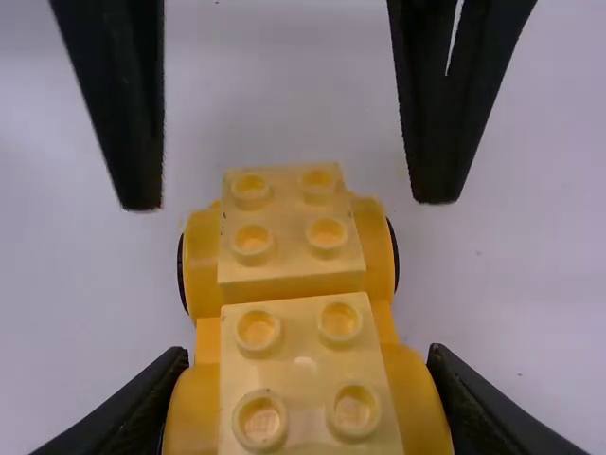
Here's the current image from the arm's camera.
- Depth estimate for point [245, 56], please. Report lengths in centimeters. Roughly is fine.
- Around 22 centimeters.
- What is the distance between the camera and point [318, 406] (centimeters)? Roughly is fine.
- Point [318, 406] sits about 7 centimeters away.
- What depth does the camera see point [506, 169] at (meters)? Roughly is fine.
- I'd estimate 0.16 meters.
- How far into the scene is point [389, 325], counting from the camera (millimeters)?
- Roughly 90 millimeters.
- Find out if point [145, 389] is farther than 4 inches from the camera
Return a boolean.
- False
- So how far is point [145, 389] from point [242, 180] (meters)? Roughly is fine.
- Close to 0.05 meters.
